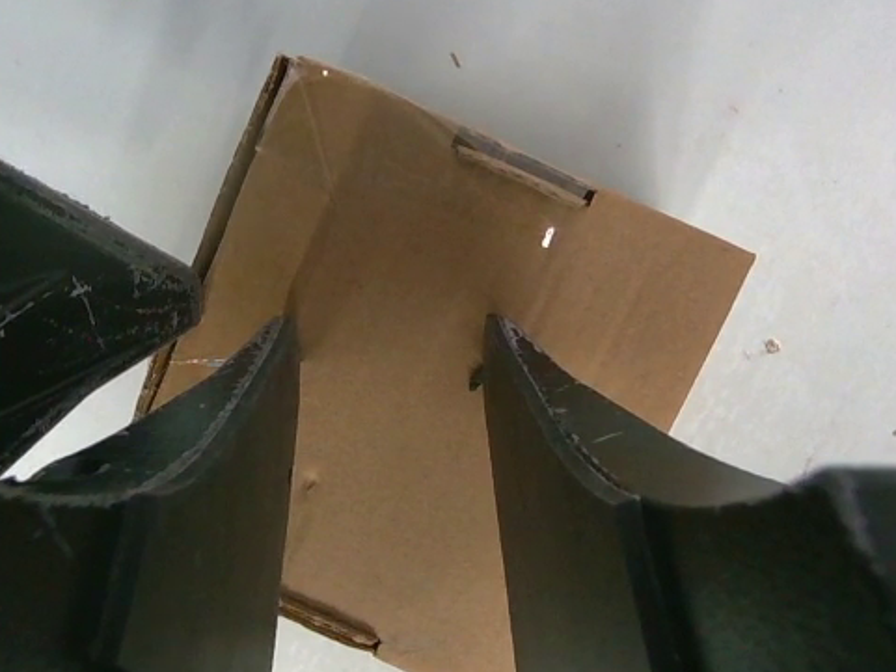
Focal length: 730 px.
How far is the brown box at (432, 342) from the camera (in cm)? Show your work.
Real span ≈ 10.6 cm
Endpoints: (306, 623), (517, 155)
Span in pixels = √((517 - 306)² + (623 - 155)²) = 513 px
Distance = focal length · real span / span in pixels = 730 · 10.6 / 513 = 15.1 cm
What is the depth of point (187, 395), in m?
0.101
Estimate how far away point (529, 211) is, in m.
0.143
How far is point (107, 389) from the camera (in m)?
0.213
